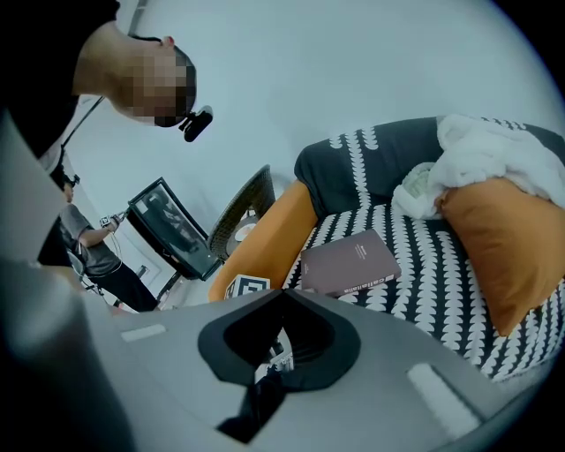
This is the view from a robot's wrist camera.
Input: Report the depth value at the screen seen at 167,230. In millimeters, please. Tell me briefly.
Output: From the lens, the screen seen at 167,230 is about 1019 mm away.
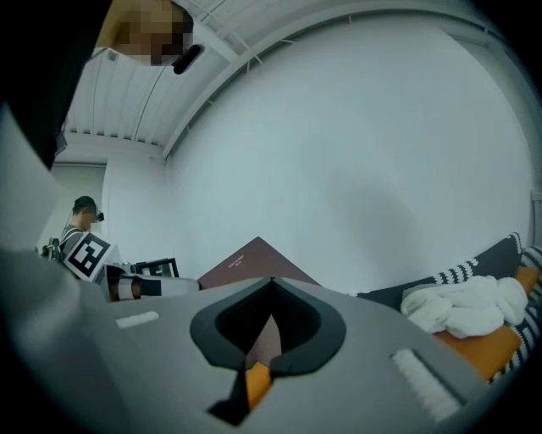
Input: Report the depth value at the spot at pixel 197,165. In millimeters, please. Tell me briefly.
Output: From the lens, the spot at pixel 197,165 is about 1288 mm away.
